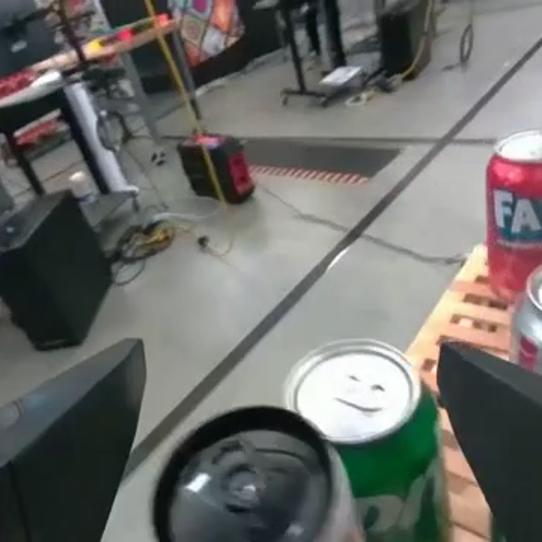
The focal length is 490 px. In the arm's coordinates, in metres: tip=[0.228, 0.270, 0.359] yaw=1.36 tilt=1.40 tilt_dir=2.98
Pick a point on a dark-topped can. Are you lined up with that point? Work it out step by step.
Dark-topped can: at (247, 481)
Going straight down, the gripper lands at: (335, 481)
Error right in the image ≈ -0.024 m
Error up in the image ≈ 0.003 m
Image right, in the arm's axes = (cos(yaw), sin(yaw)) = (cos(1.36), sin(1.36)) = (0.209, 0.978)
Image up, in the arm's axes = (-sin(yaw), cos(yaw)) = (-0.978, 0.209)
Move = error right * image right + error up * image up = -0.024 * (0.209, 0.978) + 0.003 * (-0.978, 0.209) = (-0.008, -0.023) m
Target = tip + move = (0.228, 0.270) + (-0.008, -0.023) = (0.220, 0.247) m
Distance to move = sqrt((-0.008)^2 + (-0.023)^2) = 0.024 m
Lined up (within 0.02 m)? 0.024 >= 0.02, so no
